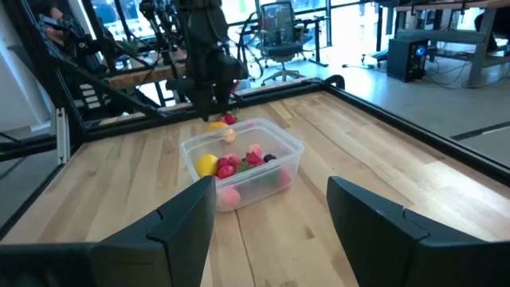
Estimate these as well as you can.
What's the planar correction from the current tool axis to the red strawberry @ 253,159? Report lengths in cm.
left: 1.1, down: 11.3
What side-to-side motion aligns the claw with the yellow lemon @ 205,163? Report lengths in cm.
left: 9.1
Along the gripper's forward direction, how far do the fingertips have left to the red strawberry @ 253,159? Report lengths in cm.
28.3
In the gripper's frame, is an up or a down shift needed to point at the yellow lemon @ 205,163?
down
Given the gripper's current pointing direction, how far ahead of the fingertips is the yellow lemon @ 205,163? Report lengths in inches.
11.7
